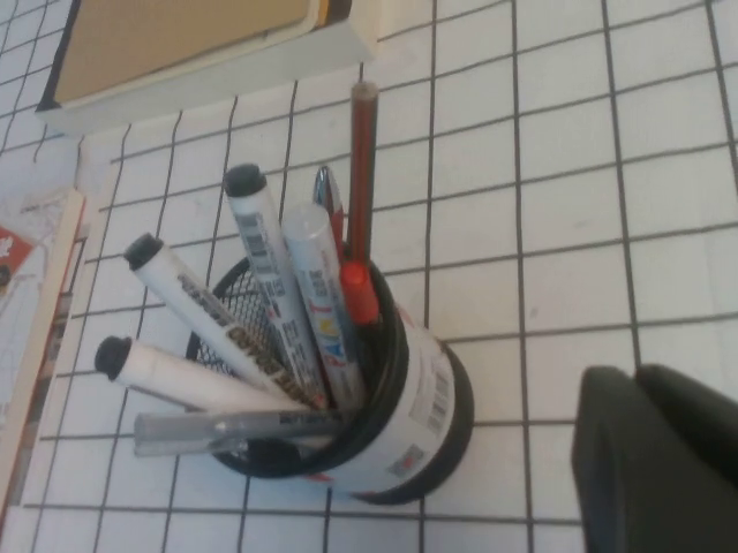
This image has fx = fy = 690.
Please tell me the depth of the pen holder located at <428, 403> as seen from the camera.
10.7 in.

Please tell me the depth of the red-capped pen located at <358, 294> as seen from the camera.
8.1 in.

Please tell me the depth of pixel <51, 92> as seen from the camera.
20.3 in.

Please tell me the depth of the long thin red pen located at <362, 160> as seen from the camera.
7.7 in.

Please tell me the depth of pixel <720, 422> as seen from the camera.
3.7 in.

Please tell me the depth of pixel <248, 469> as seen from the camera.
9.9 in.

